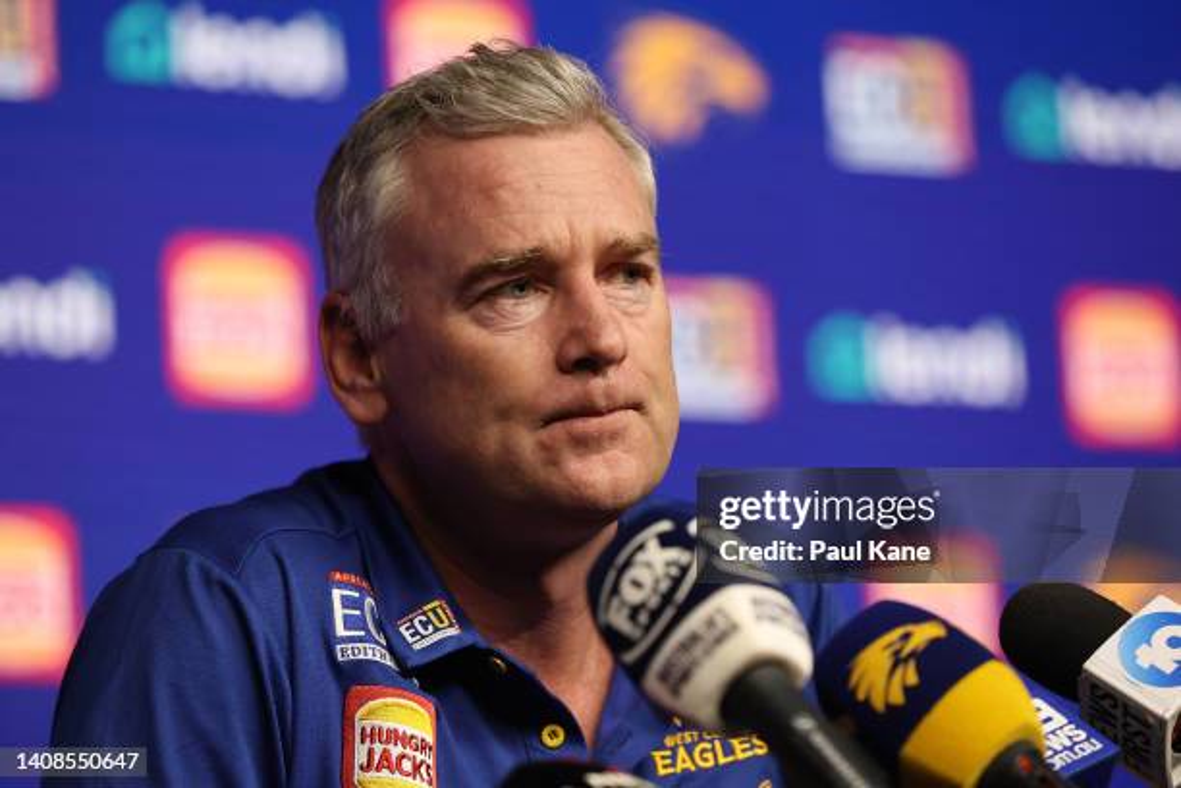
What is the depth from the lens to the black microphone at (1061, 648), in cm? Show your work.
Opposite edges: (1007, 599), (1093, 653)
Real span across the view ≈ 4.2 cm
Apparent span = √((1093 - 1007)² + (653 - 599)²) = 102 px
Focal length ≈ 12340 px
Distance = focal length × real span / apparent span = 12340 × 4.2 / 102 = 508.1 cm
